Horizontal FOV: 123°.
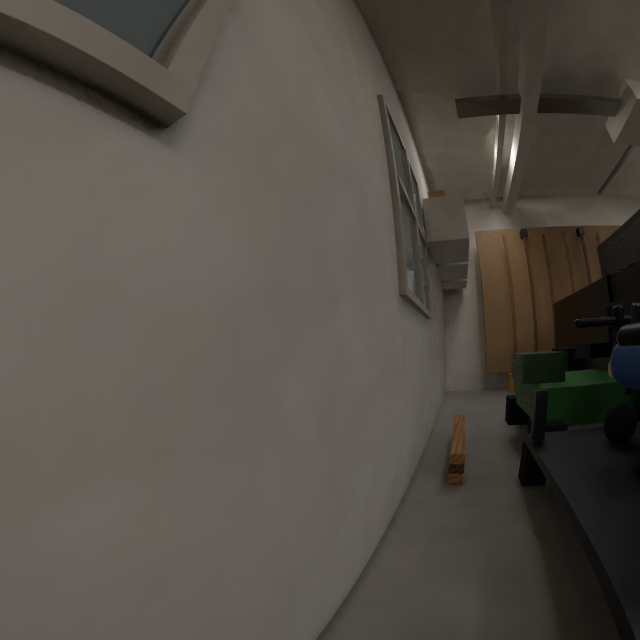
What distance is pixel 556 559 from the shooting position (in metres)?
0.627

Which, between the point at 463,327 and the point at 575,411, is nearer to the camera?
the point at 575,411

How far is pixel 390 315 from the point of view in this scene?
1.248 meters

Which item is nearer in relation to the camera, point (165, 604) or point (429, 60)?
point (165, 604)

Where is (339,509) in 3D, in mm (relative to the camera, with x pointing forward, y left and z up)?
(689, -52, -510)

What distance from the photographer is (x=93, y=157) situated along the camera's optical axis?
20.7cm

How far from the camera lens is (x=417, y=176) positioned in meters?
3.271

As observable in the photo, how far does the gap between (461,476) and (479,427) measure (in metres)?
1.499

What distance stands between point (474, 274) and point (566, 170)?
2.971 metres

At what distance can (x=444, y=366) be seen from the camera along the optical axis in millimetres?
5190

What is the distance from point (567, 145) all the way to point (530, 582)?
5.682 metres

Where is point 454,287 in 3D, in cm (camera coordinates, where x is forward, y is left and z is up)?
(538.1, -261.9, 63.3)

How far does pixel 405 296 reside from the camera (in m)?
1.479

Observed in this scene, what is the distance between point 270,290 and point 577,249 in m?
6.292

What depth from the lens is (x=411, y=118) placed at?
3.401 metres

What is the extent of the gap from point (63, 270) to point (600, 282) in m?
3.650

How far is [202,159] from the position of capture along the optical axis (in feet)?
1.138

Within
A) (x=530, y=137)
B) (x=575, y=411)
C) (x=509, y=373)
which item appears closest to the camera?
(x=575, y=411)

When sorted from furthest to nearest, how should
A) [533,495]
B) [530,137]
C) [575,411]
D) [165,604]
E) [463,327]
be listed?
1. [463,327]
2. [530,137]
3. [575,411]
4. [533,495]
5. [165,604]

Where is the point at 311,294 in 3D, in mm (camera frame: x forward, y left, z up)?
(615, 18, 53)

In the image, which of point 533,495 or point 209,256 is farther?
point 533,495

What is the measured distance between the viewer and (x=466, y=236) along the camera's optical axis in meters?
2.884

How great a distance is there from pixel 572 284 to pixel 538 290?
0.697m
